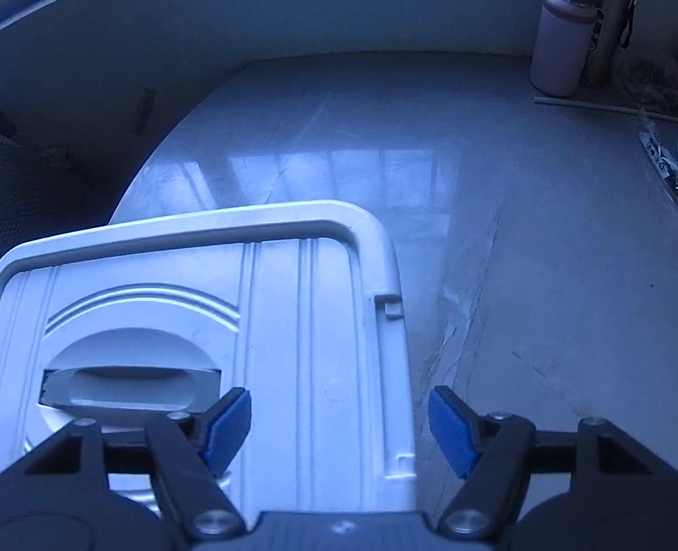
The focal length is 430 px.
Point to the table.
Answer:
[522, 228]

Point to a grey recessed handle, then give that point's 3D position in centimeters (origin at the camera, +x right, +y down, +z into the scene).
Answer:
(134, 383), at (-11.3, 5.8, 21.4)

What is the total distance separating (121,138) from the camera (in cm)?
84.8

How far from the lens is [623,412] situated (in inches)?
13.43

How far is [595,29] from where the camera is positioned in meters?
0.500

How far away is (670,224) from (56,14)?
1061 millimetres

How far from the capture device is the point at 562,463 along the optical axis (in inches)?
3.05

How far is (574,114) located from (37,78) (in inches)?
40.28

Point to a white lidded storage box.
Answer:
[290, 309]

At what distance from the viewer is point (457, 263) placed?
1.468 ft

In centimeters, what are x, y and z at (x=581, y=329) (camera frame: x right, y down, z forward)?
(25.0, 5.4, 39.2)

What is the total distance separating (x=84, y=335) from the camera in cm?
23.7

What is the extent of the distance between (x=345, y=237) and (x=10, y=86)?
0.937 meters

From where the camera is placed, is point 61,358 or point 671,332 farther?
point 671,332

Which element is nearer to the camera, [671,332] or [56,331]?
[56,331]

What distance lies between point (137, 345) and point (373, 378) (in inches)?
5.32

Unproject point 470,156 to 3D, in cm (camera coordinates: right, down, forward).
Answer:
(16.9, -15.6, 52.8)

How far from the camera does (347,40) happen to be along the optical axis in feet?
2.189

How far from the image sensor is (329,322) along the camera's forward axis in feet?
0.746
